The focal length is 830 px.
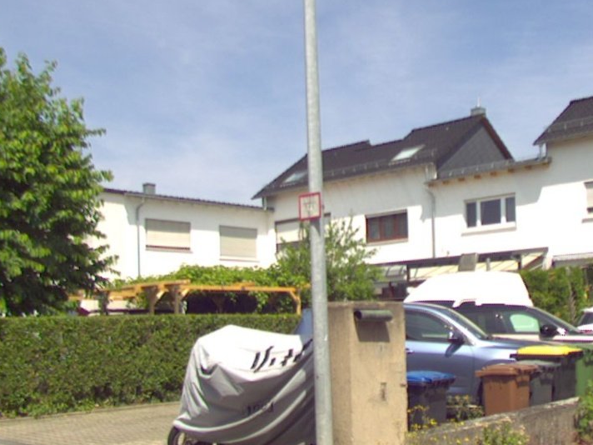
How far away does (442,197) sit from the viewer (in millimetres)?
33586

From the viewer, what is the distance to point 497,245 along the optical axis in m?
31.4

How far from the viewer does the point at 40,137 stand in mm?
17468

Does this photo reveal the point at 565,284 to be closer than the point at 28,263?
No

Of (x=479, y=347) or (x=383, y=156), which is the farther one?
(x=383, y=156)

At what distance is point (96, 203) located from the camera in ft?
59.7

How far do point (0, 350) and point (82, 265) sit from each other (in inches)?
226

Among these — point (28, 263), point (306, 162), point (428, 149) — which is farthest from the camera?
point (306, 162)

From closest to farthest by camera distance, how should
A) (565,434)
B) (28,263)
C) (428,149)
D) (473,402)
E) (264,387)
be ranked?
(264,387)
(473,402)
(565,434)
(28,263)
(428,149)

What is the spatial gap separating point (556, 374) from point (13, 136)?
12.5 m

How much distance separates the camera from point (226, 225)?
3937 cm

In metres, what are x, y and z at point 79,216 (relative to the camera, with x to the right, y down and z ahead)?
(-4.49, -0.10, 17.58)

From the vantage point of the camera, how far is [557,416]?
838 cm

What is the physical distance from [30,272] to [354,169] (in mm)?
21959

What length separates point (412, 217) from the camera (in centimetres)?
3451

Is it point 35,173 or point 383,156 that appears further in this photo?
point 383,156

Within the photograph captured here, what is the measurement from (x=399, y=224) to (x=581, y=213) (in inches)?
339

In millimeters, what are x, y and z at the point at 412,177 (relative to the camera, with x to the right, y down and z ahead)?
(4854, -1764, 34675)

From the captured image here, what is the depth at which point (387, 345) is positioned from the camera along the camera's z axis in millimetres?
6618

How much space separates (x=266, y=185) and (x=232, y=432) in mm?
33979

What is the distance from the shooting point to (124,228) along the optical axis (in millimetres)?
35577

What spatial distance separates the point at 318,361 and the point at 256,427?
936 millimetres

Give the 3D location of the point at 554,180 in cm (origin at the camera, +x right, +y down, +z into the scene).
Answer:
(934, -146, 2994)
